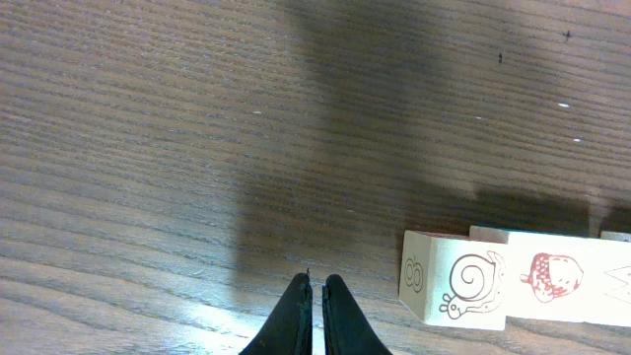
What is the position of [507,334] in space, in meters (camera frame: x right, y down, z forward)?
(0.086, 0.071, 0.144)

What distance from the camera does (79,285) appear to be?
0.416 feet

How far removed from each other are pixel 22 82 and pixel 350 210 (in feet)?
0.477

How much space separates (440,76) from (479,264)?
8.6 centimetres

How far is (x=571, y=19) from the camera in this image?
0.158 metres

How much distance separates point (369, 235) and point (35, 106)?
14.8cm

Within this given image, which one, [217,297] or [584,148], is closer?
[217,297]

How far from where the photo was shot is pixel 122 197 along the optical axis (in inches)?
5.14

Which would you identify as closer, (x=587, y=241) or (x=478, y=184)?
(x=587, y=241)

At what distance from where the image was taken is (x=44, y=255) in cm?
12.6

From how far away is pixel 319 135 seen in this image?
14.1cm

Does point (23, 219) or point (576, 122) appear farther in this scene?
point (576, 122)

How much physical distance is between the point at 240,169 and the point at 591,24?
7.34 inches

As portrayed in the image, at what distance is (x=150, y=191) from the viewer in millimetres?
132

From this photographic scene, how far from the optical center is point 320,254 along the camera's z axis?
0.137 meters

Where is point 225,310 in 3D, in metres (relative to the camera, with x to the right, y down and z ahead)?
(-0.038, 0.055, 0.132)

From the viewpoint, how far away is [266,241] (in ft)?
0.444

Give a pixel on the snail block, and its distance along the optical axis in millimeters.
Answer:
(464,286), 111 millimeters
